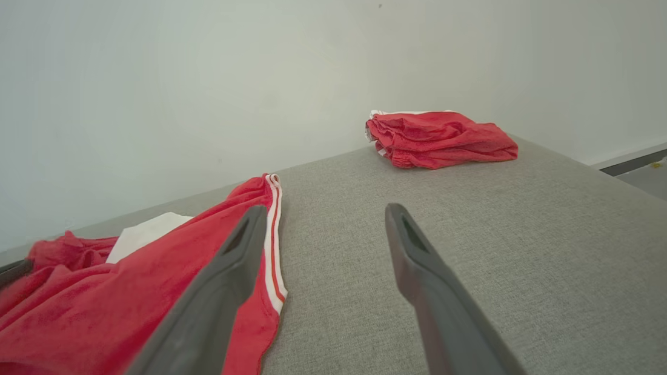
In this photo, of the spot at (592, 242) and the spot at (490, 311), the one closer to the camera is the spot at (490, 311).
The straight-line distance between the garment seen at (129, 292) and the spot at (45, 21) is 0.57 m.
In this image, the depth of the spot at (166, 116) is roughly 0.58 m.
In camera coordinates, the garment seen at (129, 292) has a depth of 0.21 m.
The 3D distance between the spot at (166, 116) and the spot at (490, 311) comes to 0.62 m.
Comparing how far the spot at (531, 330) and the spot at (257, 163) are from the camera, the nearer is the spot at (531, 330).
